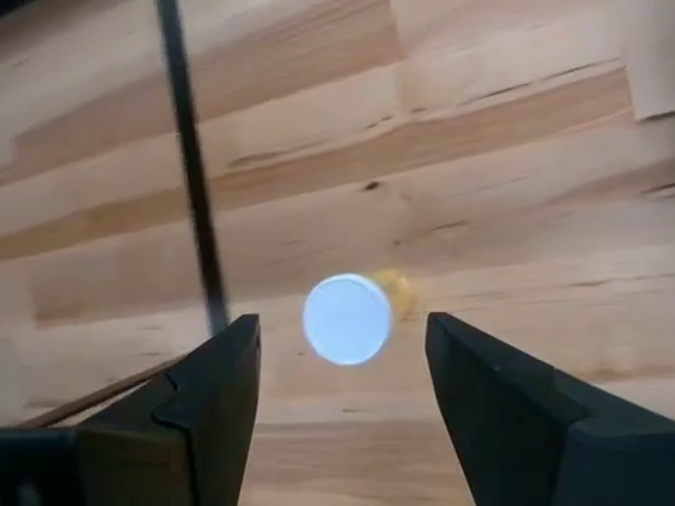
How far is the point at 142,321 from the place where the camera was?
23.4cm

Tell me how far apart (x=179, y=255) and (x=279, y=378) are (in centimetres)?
8.0

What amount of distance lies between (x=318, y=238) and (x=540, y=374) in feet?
0.458

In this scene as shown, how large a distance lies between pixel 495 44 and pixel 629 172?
0.069 metres

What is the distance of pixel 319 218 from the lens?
0.205m

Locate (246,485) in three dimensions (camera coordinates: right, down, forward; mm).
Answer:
(-44, 113, 219)

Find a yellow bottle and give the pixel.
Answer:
(350, 319)

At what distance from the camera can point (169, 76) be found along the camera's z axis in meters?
0.227

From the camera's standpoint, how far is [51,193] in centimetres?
25.1

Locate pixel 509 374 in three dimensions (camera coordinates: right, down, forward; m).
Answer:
(0.027, 0.020, 0.075)

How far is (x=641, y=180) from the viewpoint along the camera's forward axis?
6.69 inches

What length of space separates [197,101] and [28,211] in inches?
5.05

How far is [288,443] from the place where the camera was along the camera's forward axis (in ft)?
0.696

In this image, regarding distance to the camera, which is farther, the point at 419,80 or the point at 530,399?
the point at 419,80

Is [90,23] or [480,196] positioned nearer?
[480,196]

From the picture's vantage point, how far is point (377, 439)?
0.200 meters

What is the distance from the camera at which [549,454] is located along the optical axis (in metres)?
0.064
